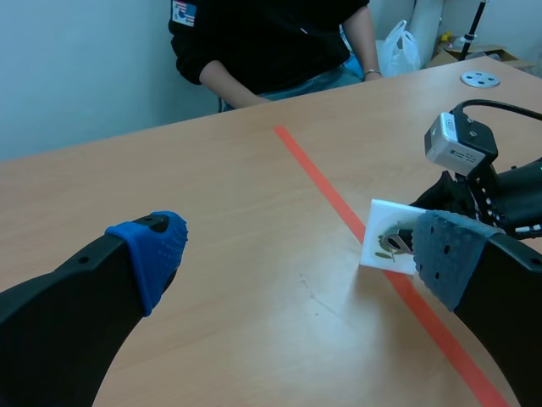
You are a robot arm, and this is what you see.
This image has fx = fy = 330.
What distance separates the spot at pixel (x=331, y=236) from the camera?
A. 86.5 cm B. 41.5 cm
B
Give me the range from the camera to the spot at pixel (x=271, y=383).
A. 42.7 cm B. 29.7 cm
B
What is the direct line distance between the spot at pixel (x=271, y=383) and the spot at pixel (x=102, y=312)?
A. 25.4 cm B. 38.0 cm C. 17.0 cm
A
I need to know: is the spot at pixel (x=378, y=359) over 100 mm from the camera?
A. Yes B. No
A
